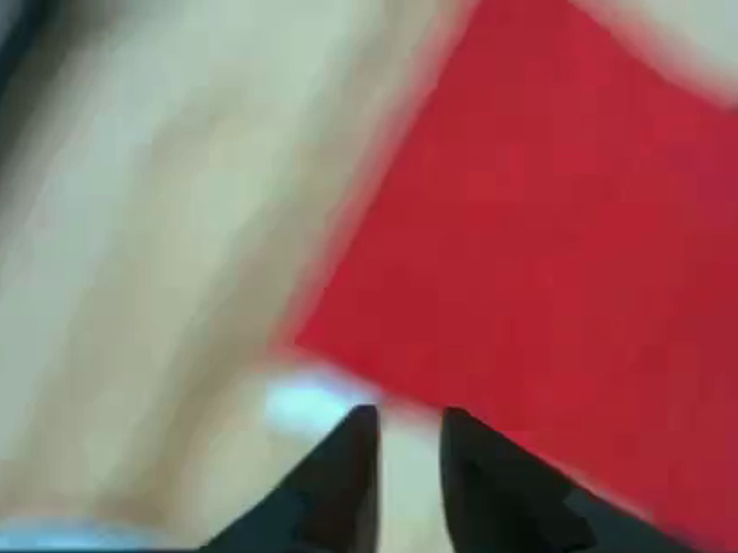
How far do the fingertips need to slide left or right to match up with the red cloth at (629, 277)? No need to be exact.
Right 12 centimetres.
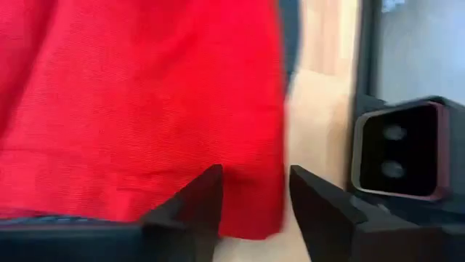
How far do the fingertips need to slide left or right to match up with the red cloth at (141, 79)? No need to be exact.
Left 5 centimetres.
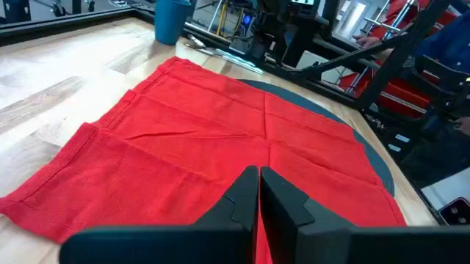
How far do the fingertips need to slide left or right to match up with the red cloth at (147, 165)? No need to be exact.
Left 11 centimetres.
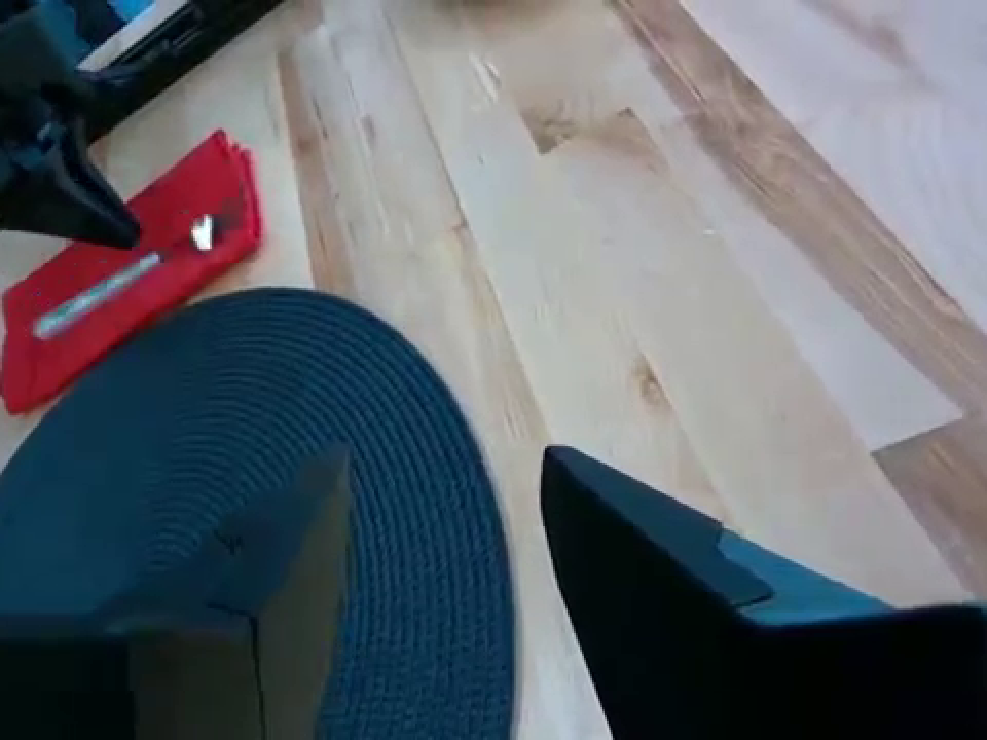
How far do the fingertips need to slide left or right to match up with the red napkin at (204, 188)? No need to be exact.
Left 15 centimetres.
